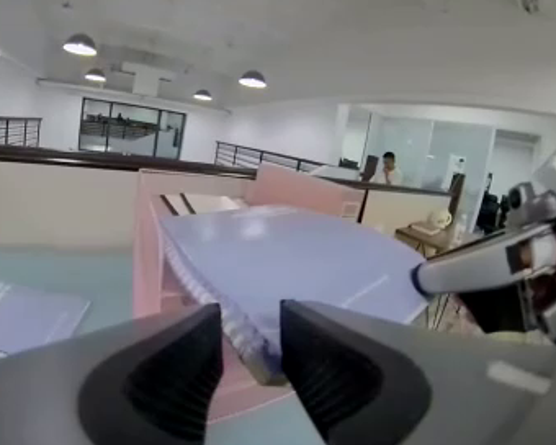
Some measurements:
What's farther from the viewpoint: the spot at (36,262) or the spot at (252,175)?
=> the spot at (252,175)
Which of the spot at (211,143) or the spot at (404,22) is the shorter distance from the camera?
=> the spot at (404,22)
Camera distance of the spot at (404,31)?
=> roughly 9.1ft
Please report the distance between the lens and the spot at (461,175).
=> roughly 8.7ft
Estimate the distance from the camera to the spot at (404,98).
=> roughly 10.0ft
